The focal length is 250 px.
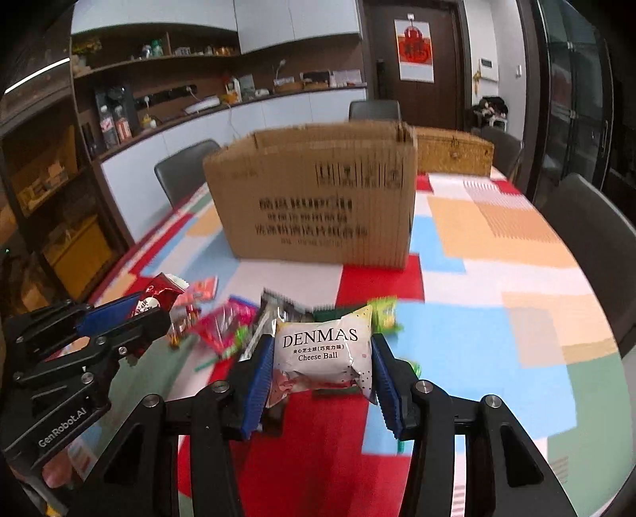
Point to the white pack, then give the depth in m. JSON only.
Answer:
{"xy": [323, 353], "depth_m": 0.100}

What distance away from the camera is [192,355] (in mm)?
224

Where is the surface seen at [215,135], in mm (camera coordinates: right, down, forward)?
(-672, -877, 1268)

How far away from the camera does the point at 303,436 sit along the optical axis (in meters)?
0.16

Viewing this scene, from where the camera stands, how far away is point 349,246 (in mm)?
274

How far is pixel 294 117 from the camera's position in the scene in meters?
1.76

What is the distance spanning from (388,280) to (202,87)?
7.450 feet

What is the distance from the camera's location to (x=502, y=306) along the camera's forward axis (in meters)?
0.22

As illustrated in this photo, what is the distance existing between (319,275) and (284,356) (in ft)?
0.64

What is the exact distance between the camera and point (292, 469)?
0.14 m

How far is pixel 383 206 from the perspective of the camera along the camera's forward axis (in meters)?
0.23

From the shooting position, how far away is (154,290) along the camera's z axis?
12.3 centimetres

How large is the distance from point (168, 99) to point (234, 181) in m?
1.79

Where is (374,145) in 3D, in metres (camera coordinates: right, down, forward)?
(0.045, -0.110, 0.187)

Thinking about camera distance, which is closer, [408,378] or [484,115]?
[408,378]

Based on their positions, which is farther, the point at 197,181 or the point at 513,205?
the point at 197,181

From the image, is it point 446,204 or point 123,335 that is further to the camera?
point 446,204

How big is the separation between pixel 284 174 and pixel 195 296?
0.18 m
